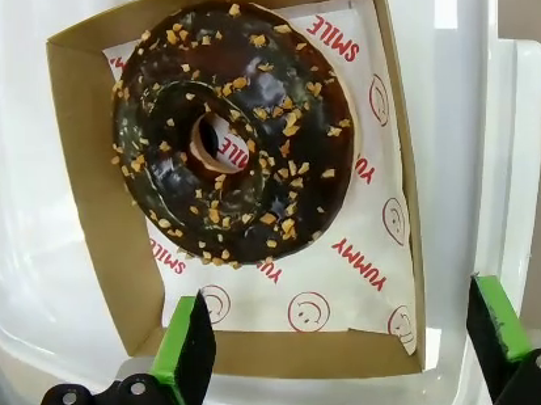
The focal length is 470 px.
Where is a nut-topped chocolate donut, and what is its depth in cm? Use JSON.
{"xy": [229, 60], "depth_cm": 13.9}
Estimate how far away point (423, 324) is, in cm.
16.2
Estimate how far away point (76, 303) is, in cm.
22.9
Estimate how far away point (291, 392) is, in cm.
19.8
